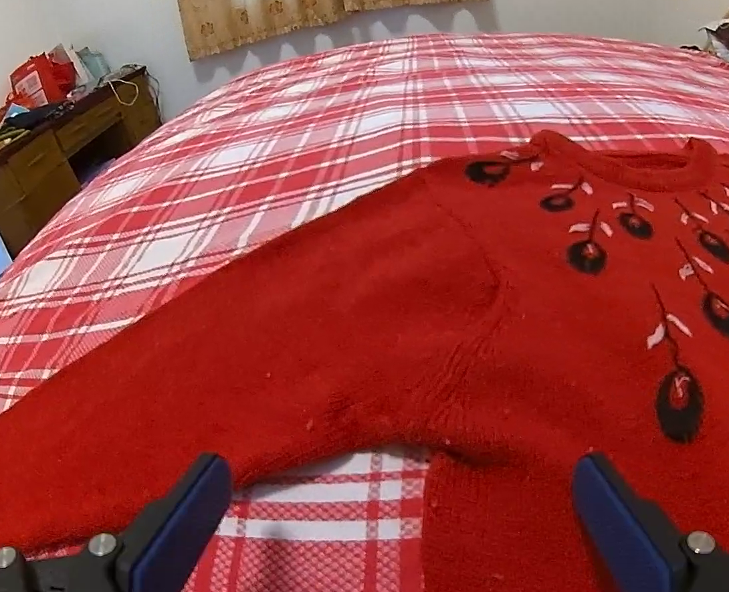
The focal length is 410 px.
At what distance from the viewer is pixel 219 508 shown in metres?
0.097

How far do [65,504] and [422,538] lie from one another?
16.1 cm

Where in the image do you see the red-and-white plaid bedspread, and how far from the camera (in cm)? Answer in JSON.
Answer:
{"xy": [311, 104], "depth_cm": 53.4}

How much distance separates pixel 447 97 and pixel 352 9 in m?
1.574

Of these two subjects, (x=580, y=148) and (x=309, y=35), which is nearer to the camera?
(x=580, y=148)

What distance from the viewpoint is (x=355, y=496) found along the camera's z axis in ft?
0.409

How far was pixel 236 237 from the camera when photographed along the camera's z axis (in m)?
0.281

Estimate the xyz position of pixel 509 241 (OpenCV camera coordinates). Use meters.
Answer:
(0.073, -0.029, 0.198)

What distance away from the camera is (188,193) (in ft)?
1.211

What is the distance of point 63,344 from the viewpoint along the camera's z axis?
0.770 ft

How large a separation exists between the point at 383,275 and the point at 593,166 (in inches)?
7.03

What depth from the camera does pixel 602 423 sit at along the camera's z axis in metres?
0.113

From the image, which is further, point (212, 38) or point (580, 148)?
point (212, 38)

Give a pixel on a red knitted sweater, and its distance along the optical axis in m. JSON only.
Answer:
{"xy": [546, 311], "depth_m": 0.156}

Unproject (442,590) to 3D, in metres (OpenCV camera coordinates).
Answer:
(0.020, 0.081, 0.090)

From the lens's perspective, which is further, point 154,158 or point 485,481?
point 154,158

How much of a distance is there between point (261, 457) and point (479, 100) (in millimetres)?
428

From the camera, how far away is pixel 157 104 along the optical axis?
1980mm

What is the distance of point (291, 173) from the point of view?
342 millimetres
